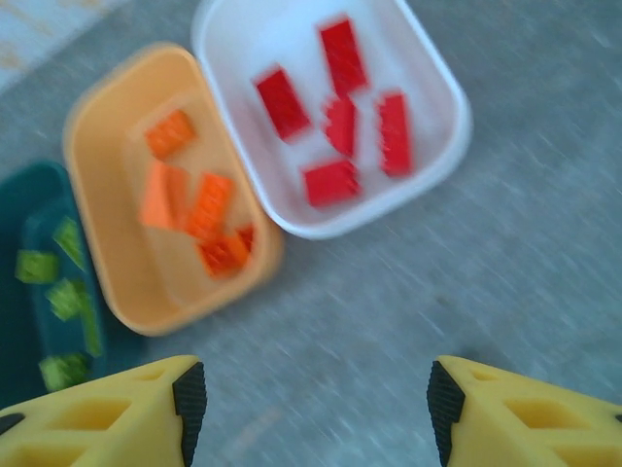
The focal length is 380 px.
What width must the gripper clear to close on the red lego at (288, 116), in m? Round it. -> 0.03
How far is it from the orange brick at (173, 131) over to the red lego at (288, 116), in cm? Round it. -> 13
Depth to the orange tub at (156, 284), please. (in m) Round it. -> 0.38
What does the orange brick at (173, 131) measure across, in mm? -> 34
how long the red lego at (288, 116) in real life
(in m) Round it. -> 0.06
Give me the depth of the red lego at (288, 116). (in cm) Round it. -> 34
